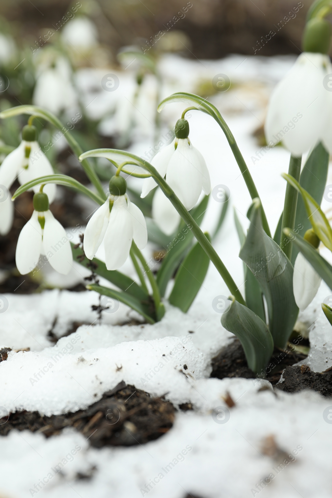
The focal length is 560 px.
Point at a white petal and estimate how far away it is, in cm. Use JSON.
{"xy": [118, 235], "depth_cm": 20.7}
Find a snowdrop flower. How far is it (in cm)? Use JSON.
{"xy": [177, 177], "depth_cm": 21.0}
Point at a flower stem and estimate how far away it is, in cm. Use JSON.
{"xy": [290, 205], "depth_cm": 22.4}
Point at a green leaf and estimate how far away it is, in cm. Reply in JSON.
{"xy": [271, 278], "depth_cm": 22.8}
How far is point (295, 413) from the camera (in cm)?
21.6
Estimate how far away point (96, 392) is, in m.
0.229
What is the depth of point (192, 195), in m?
0.211
